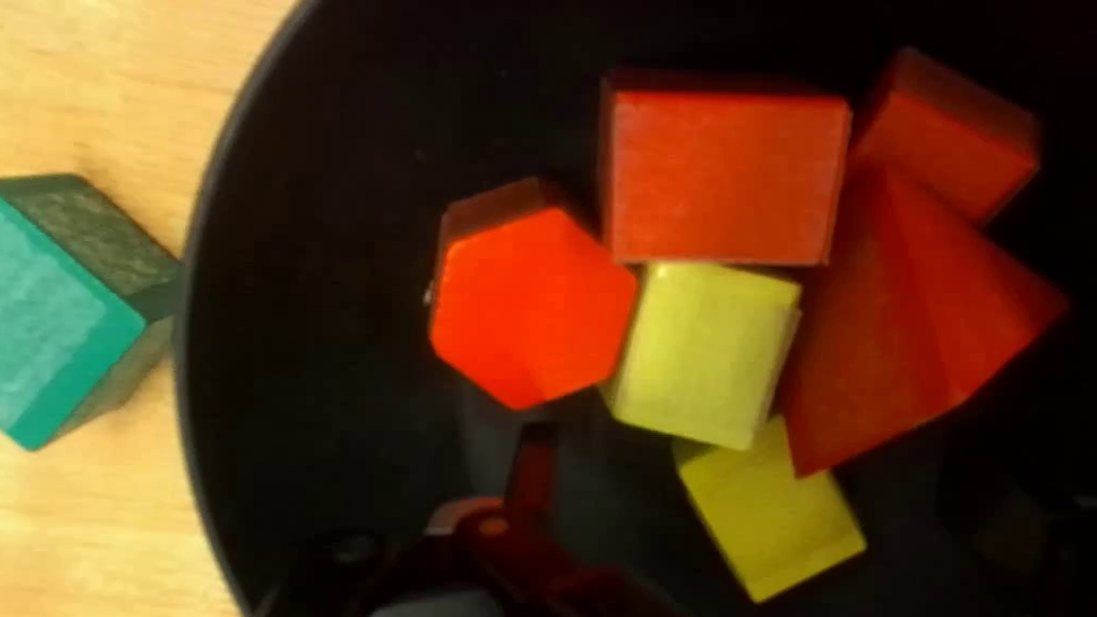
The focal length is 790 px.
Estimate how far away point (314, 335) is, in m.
0.135
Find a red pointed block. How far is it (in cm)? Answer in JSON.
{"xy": [928, 313], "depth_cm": 12.7}
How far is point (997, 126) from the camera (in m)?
0.129
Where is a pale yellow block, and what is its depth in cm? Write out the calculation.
Pixel: (705, 355)
Edges: (675, 436), (730, 267)
Span in pixels = √((730 − 675)² + (436 − 267)²) = 178 px
Physical span ≈ 3.4 cm
Distance = focal length × physical span ÷ span in pixels = 790 × 3.4 ÷ 178 = 15.1 cm
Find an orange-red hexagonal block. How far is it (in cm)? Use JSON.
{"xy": [532, 307], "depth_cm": 14.1}
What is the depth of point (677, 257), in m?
0.134
